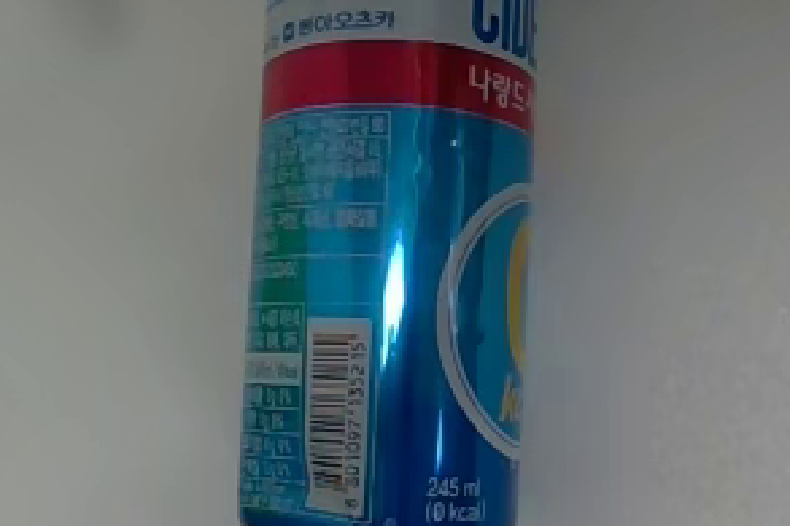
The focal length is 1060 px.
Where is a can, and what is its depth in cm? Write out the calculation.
Position in the image: (400, 55)
Endpoints: (256, 181), (530, 193)
Span in pixels = √((530 - 256)² + (193 - 181)²) = 274 px
Actual span ≈ 5.0 cm
Depth = focal length · actual span / span in pixels = 1060 · 5.0 / 274 = 19.3 cm
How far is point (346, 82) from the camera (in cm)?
18.1
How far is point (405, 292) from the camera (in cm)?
17.8
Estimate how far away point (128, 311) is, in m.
0.245
